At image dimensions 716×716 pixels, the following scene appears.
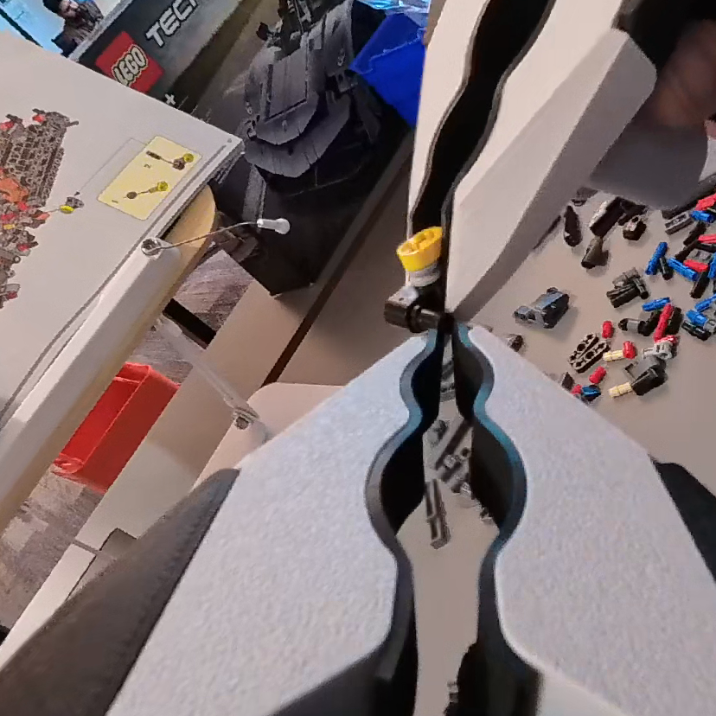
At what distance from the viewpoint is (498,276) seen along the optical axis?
0.475ft

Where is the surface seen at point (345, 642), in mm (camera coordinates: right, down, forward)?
(-1, 29, 70)

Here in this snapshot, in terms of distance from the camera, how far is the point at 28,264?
0.452 metres

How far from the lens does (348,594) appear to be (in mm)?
76

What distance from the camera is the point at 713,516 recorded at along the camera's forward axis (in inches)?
3.15

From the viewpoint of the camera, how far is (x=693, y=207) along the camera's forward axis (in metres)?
0.407

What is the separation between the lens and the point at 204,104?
0.636 metres

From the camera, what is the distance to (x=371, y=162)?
746 millimetres

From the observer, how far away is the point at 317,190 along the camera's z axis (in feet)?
2.314

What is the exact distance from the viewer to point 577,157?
0.439ft
